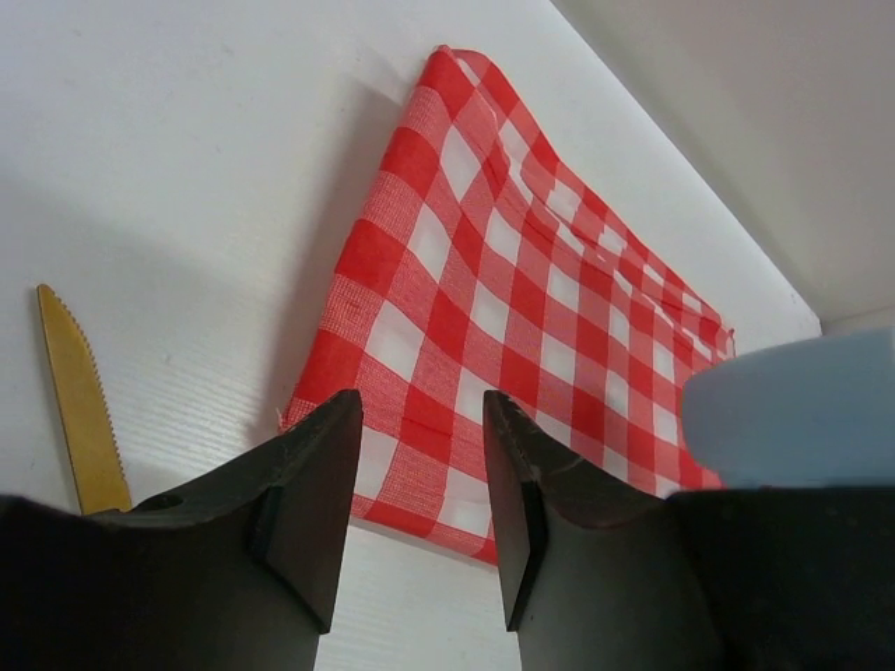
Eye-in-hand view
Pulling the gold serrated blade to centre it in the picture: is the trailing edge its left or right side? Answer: left
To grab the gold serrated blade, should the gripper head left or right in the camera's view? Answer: left
